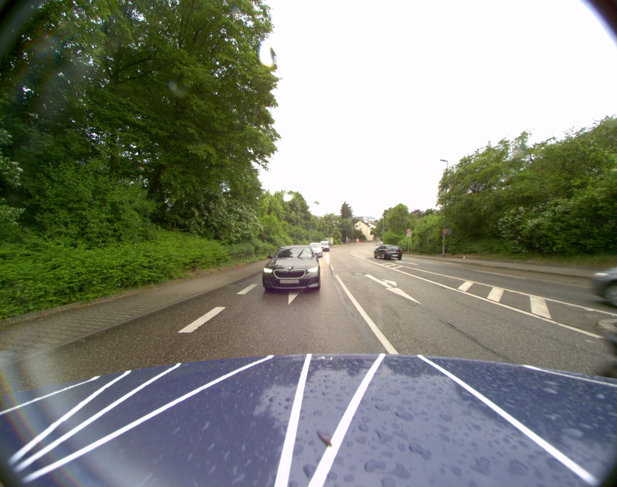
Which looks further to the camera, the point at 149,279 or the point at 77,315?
the point at 149,279

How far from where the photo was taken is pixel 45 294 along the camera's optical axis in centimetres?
451

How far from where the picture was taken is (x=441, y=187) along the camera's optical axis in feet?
69.6

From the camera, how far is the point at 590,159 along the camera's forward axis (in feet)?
36.7

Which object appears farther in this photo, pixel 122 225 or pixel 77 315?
pixel 122 225

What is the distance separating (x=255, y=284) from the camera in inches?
355

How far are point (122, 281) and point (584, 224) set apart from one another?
2023 cm

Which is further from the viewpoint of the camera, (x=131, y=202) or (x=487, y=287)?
(x=487, y=287)

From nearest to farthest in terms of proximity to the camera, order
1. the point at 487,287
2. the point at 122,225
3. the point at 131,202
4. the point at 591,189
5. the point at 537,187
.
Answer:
the point at 122,225 → the point at 131,202 → the point at 487,287 → the point at 591,189 → the point at 537,187

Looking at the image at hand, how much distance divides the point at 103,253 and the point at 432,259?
2461cm

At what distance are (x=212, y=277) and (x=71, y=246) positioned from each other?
473 cm

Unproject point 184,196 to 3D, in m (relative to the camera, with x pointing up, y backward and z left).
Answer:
(2.47, -10.75, 6.19)

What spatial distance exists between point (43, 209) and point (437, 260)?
24776 millimetres

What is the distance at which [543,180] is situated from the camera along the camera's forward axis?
14.9 metres

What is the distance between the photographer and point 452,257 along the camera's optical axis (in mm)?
22225

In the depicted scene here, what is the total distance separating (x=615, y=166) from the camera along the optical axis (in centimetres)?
1021

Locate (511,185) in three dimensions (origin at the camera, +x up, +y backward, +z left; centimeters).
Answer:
(447, -1613, -1499)

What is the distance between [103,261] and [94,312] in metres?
1.28

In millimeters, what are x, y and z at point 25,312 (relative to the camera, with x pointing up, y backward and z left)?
(-1339, -4348, 5708)

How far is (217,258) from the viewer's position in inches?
426

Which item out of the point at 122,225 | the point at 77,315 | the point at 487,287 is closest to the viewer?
the point at 77,315

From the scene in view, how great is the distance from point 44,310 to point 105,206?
3.10 meters

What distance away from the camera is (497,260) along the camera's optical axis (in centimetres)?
1675
